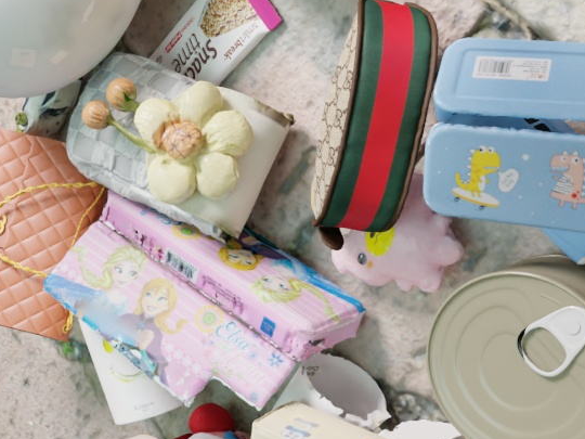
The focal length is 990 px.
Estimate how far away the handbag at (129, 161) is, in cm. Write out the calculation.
Endpoints: (80, 94), (266, 179)
True size ~ 16.0 cm
Size in pixels = sqrt((266 - 80)**2 + (179 - 94)**2) = 205 px
Depth = focal length * true size / size in pixels = 990 * 16.0 / 205 = 77.3 cm
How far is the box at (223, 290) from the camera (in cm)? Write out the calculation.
Endpoints: (108, 196), (329, 347)
True size ~ 21.0 cm
Size in pixels = sqrt((329 - 108)**2 + (347 - 196)**2) = 268 px
Depth = focal length * true size / size in pixels = 990 * 21.0 / 268 = 77.6 cm
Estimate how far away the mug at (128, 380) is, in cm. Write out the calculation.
Endpoints: (79, 319), (183, 406)
True size ~ 12.1 cm
Size in pixels = sqrt((183 - 79)**2 + (406 - 319)**2) = 136 px
Depth = focal length * true size / size in pixels = 990 * 12.1 / 136 = 88.1 cm
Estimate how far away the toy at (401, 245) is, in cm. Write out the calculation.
Endpoints: (331, 257), (422, 183)
True size ~ 8.4 cm
Size in pixels = sqrt((422 - 331)**2 + (257 - 183)**2) = 117 px
Depth = focal length * true size / size in pixels = 990 * 8.4 / 117 = 71.1 cm
